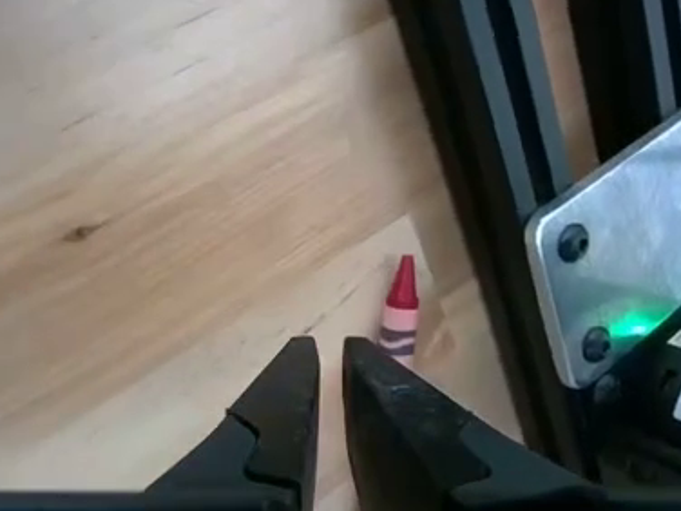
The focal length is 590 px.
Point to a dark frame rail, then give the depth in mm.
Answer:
(489, 187), 143 mm

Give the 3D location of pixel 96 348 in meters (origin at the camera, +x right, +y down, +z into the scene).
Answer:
(-0.049, 0.019, 0.115)

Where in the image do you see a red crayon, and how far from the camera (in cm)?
(399, 303), 15.0 cm

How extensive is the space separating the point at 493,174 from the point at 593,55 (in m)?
0.055

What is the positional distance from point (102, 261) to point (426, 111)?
8.3cm

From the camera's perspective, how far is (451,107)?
0.142m

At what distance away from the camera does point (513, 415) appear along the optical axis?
0.182 metres

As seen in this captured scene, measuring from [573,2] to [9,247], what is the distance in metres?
0.150

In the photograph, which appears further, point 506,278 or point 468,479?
point 506,278

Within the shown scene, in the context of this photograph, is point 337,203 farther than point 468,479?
Yes

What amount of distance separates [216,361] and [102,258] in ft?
0.113

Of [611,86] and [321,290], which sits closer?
[321,290]

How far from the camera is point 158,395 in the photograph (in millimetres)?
124

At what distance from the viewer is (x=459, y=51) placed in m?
0.128

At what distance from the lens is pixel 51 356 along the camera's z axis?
0.111 meters

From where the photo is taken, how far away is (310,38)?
127 mm

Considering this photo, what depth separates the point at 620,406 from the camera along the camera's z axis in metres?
0.163

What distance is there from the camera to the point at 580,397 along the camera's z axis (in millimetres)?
162

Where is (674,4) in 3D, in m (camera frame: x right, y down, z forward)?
(0.084, -0.063, 0.157)
